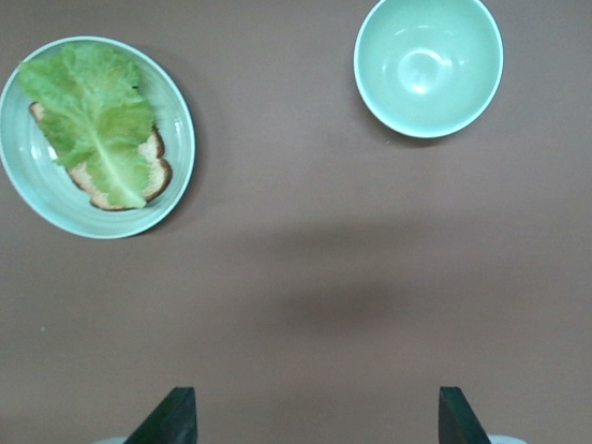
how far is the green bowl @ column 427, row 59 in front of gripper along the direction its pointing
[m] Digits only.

0.268

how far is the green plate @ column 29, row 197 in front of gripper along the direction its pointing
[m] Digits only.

0.270

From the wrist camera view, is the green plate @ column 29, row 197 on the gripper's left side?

yep

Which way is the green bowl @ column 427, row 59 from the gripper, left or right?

right

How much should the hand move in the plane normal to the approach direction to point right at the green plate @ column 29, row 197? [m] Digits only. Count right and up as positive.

(-0.316, 0.082)

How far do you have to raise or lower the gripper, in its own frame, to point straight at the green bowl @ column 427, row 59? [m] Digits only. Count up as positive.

0.219

